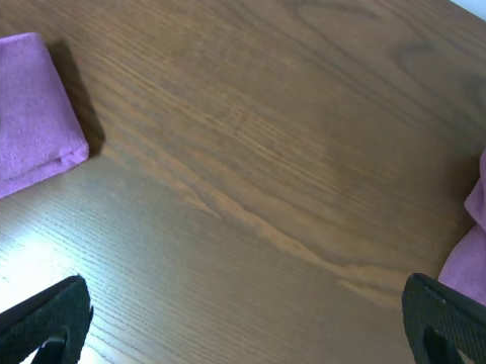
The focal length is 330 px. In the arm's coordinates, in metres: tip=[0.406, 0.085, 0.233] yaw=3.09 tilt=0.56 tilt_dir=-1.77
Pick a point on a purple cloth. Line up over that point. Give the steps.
Purple cloth: at (2, 138)
Going straight down, the gripper lands at: (218, 243)
Gap right in the picture: about -0.196 m
Gap up in the picture: about 0.094 m
Picture right, in the arm's axes = (cos(yaw), sin(yaw)) = (cos(3.09), sin(3.09)) = (-0.999, 0.052)
Picture up, in the arm's axes = (-sin(yaw), cos(yaw)) = (-0.052, -0.999)
Move = gap right * picture right + gap up * picture up = -0.196 * (-0.999, 0.052) + 0.094 * (-0.052, -0.999) = (0.191, -0.104) m
Goal = tip + move = (0.406, 0.085) + (0.191, -0.104) = (0.597, -0.019) m
Distance to move = sqrt(0.191^2 + (-0.104)^2) = 0.217 m
Already lined up (within 0.02 m)? 0.217 >= 0.02, so no
